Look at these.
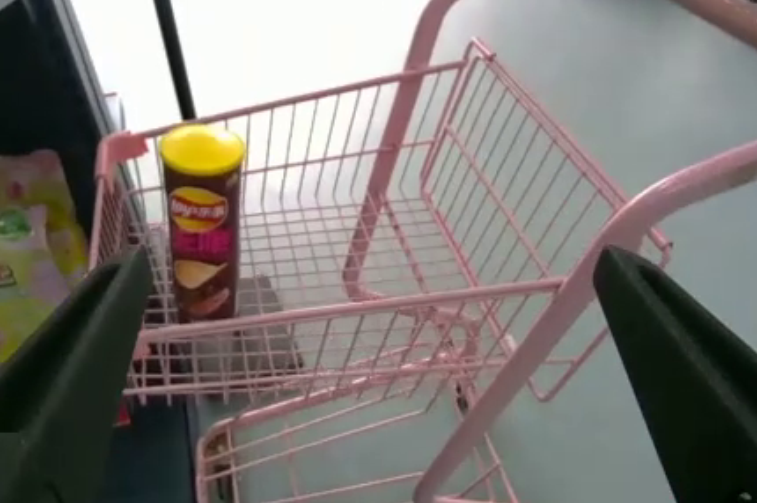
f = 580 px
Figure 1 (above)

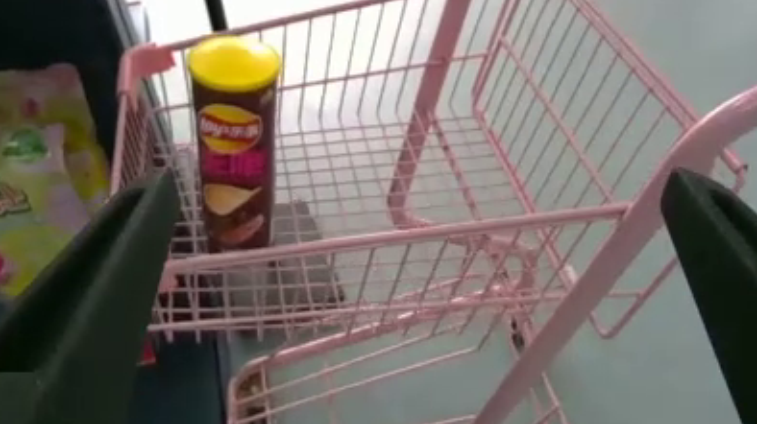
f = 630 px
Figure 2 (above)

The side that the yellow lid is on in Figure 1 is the left.
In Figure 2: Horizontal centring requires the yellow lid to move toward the right.
